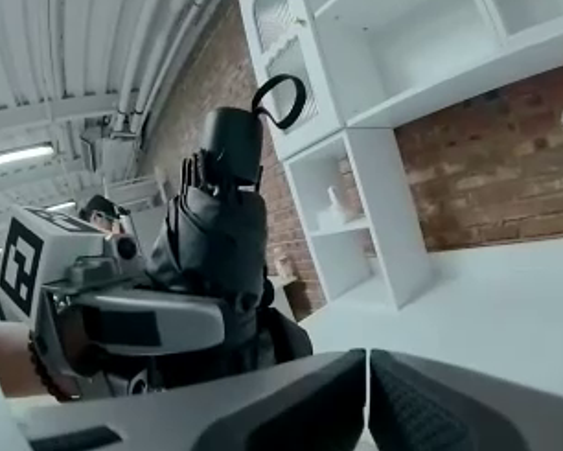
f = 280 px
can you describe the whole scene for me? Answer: a folded black umbrella with a wrist loop on its handle is held up near a white shelving unit against a brick wall. on the left there's another gripper-like device with a black and white marker on it and someone's wrist, and dark gripper fingers show at the bottom. the view is tilted, with a white metal ceiling and pipes at the upper left.
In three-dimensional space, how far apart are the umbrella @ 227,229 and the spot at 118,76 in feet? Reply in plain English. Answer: The umbrella @ 227,229 and the spot at 118,76 are 12.0 feet apart.
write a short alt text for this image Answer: a folded black umbrella held up beside white shelves and a brick wall, seen from a gripper camera.
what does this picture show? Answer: it's a tilted gripper-camera view of a closed black umbrella in front of a brick wall and a white shelf unit, with a hand-held device on the left.
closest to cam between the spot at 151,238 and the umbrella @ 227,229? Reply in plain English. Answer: Weighing the spot at 151,238 against the umbrella @ 227,229 for camera distance, the nearer is the umbrella @ 227,229.
